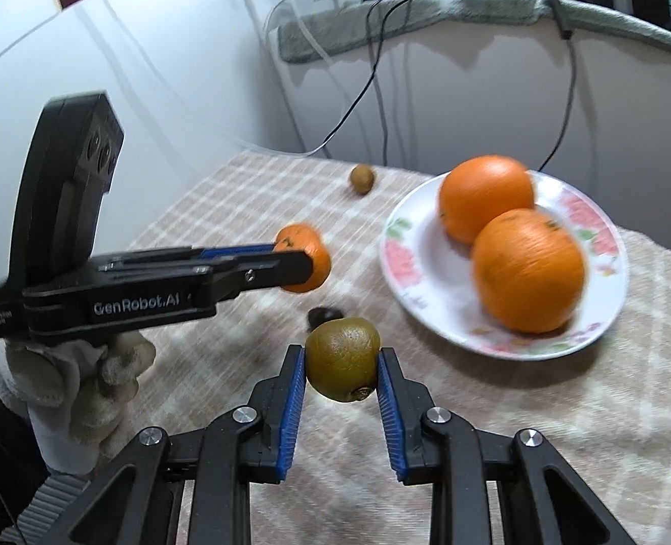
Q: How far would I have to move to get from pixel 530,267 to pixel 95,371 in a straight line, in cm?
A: Approx. 22.5cm.
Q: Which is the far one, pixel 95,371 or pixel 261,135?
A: Pixel 261,135.
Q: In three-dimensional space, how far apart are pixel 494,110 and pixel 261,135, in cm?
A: Approx. 41.1cm.
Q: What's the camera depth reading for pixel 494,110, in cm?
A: Approx. 33.3cm.
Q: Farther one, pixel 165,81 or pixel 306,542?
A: Pixel 165,81.
